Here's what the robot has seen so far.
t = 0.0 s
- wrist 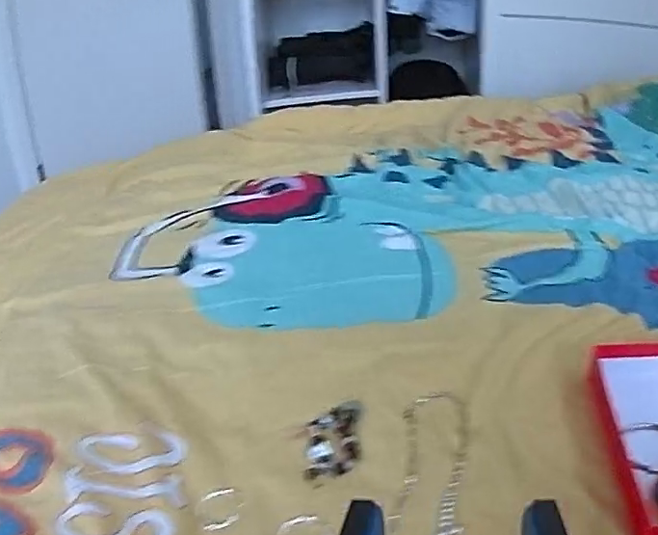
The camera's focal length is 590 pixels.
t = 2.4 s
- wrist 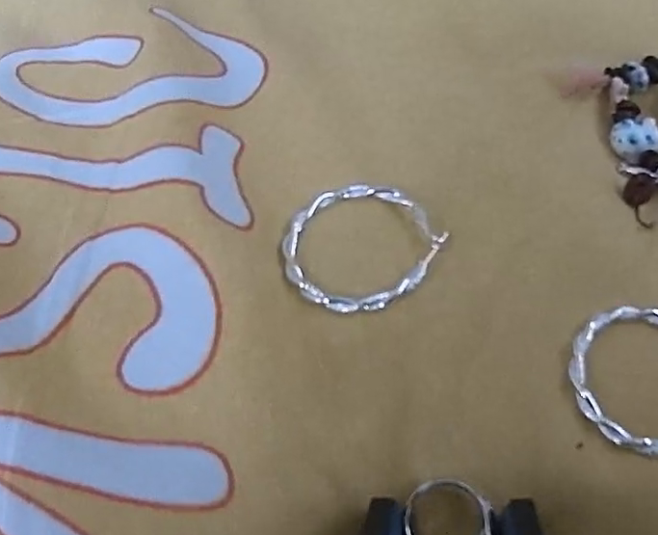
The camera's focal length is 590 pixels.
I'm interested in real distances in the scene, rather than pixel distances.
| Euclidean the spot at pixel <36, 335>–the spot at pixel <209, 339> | 0.04 m |
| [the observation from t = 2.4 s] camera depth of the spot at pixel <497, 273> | 0.14 m |
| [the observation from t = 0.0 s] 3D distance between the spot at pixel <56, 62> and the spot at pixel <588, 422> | 2.32 m |
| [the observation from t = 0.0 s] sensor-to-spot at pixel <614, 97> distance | 1.23 m |
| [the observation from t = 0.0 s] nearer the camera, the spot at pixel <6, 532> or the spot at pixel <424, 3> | the spot at pixel <6, 532> |
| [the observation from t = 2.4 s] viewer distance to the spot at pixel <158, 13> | 0.21 m |
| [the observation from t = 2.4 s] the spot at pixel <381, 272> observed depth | 0.14 m |
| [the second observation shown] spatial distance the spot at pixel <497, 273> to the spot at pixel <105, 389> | 0.10 m |
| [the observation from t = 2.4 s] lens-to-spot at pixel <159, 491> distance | 0.11 m |
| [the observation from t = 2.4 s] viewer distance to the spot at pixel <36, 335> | 0.13 m |
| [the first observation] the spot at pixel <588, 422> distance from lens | 0.46 m |
